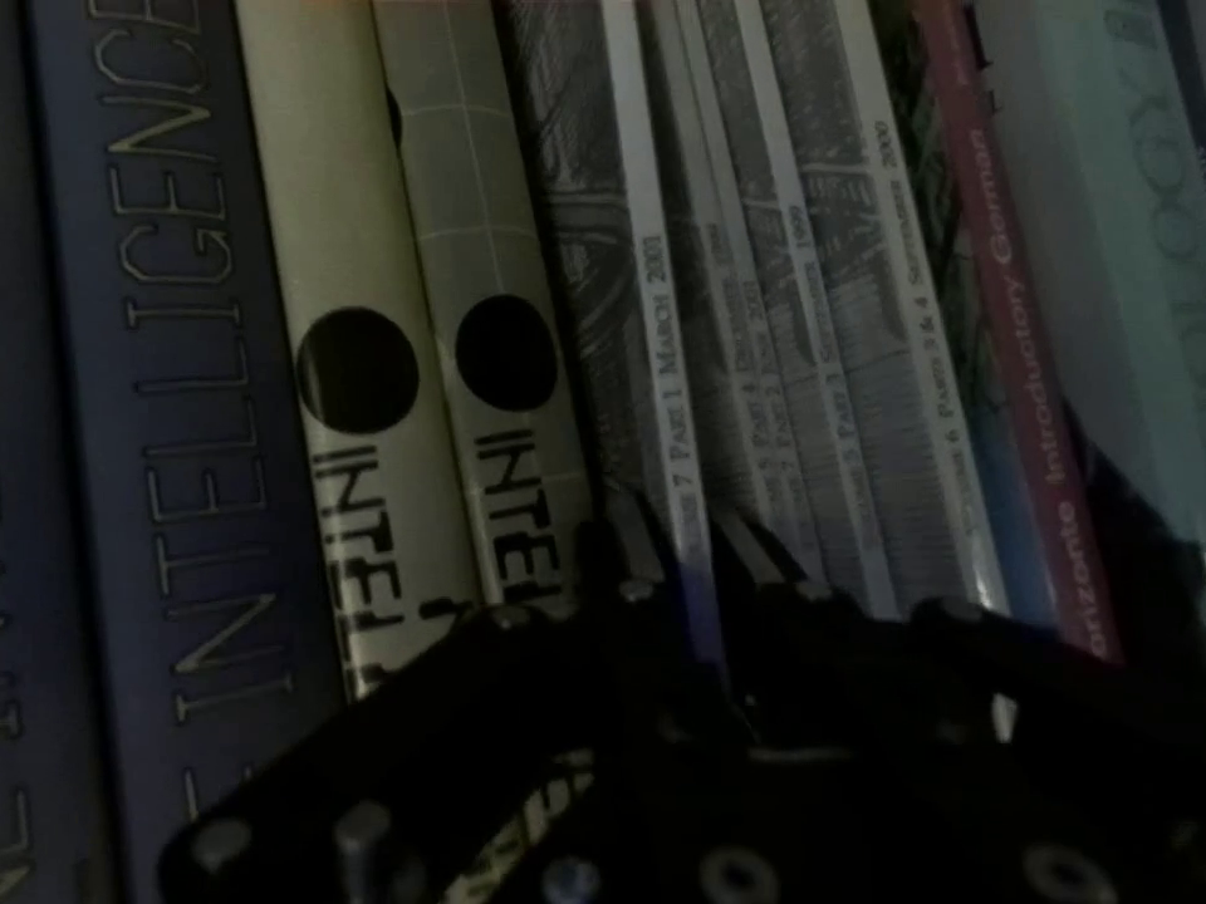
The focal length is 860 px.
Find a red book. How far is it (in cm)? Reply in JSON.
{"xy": [1009, 303], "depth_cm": 14.6}
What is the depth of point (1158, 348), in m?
0.145
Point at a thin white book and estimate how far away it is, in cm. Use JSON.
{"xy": [658, 288], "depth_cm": 14.1}
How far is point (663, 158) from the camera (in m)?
0.152
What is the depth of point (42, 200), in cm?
14.1
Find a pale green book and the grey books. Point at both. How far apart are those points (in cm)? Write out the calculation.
Pale green book: at (1178, 251), depth ~ 15.5 cm
Grey books: at (168, 314), depth ~ 14.3 cm
Difference in the image plane ~ 17.8 cm
Depth difference = 15.5 - 14.3 = 1.2 cm
Distance = sqrt(difference in the image plane**2 + depth difference**2) = sqrt(17.8**2 + 1.2**2) = 17.8 cm
